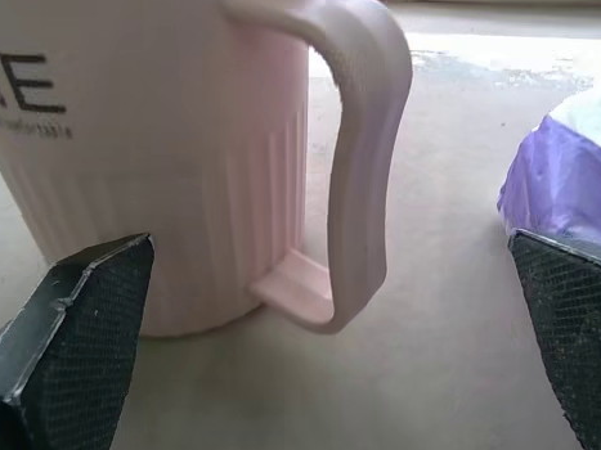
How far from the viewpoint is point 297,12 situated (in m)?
0.08

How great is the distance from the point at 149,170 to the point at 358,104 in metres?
0.04

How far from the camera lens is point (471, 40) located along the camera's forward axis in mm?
265

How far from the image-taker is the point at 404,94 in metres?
0.09

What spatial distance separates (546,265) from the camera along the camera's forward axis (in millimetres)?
88

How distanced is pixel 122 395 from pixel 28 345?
0.085ft

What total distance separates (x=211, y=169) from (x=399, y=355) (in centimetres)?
6.6

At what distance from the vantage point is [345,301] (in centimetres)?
10.6

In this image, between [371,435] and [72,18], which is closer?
[72,18]

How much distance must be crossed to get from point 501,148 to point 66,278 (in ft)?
0.54

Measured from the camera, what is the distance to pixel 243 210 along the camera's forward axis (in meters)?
0.11

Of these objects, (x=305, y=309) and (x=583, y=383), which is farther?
(x=305, y=309)

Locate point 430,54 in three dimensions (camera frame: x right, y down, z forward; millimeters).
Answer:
(66, -86, 254)

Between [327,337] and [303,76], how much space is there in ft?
0.21

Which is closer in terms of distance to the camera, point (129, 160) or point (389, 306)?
point (129, 160)

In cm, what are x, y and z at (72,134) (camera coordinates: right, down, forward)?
(-4.1, -1.6, 8.9)

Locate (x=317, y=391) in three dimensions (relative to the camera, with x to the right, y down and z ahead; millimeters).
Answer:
(4, 39, 121)

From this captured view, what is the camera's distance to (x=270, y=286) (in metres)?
0.12

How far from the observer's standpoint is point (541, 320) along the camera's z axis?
0.300ft

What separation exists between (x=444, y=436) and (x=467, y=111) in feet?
0.46

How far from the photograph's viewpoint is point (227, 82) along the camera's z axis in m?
0.09
